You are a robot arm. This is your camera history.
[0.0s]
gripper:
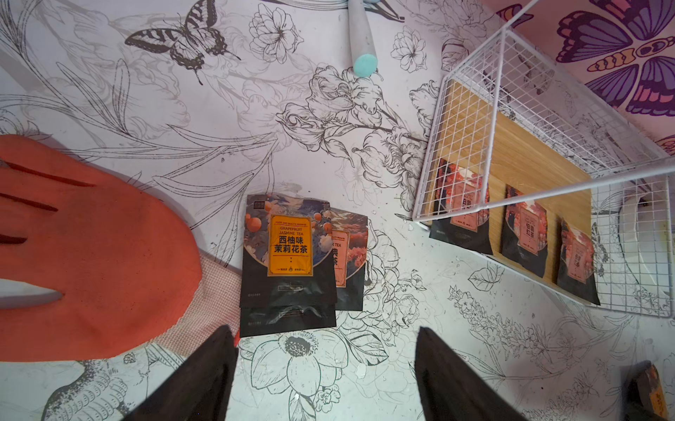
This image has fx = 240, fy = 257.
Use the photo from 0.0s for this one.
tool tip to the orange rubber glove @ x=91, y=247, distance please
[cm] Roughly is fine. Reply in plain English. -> From the fingertips, the distance to the orange rubber glove @ x=91, y=247 comes to 18 centimeters.
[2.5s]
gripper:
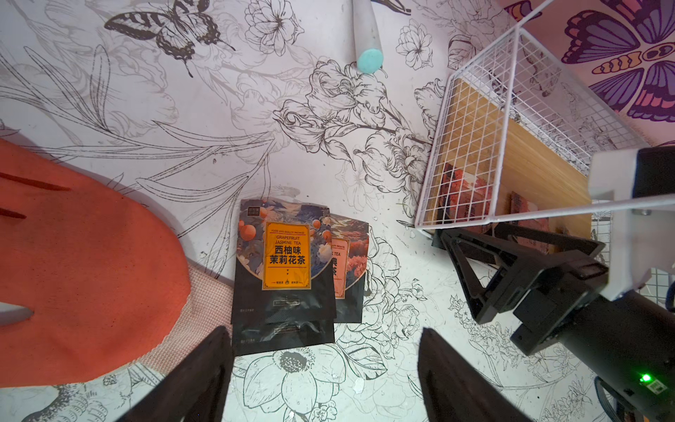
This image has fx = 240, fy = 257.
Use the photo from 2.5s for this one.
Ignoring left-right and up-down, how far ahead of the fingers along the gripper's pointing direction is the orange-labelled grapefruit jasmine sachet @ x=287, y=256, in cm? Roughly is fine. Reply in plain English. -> Along where the gripper points, the separation between its tips and the orange-labelled grapefruit jasmine sachet @ x=287, y=256 is 9 centimeters.
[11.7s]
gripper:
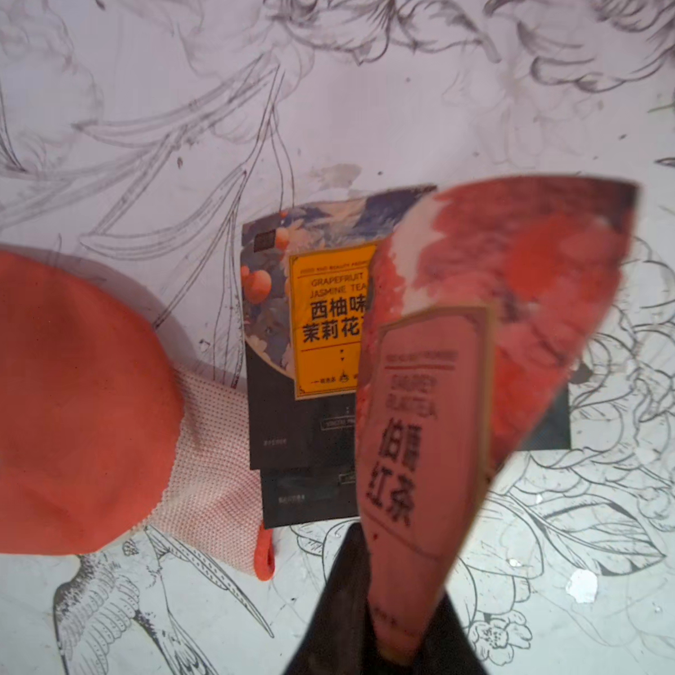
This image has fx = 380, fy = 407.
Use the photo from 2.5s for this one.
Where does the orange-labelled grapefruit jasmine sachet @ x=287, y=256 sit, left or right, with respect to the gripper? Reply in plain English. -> To bring the tool in line with the orange-labelled grapefruit jasmine sachet @ x=287, y=256, nudge it left.
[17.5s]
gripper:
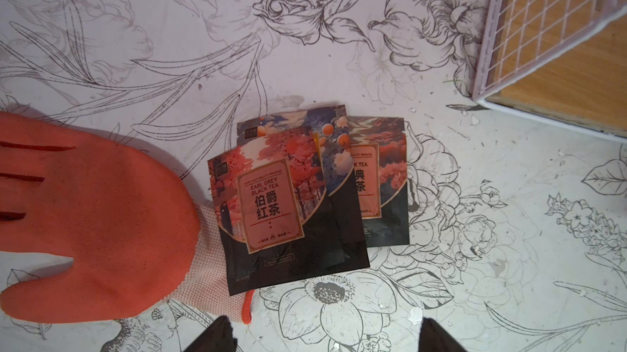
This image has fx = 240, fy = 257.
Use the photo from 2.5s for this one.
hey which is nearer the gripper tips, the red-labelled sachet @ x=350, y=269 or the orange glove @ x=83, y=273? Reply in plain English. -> Between the red-labelled sachet @ x=350, y=269 and the orange glove @ x=83, y=273, the end effector is closest to the red-labelled sachet.
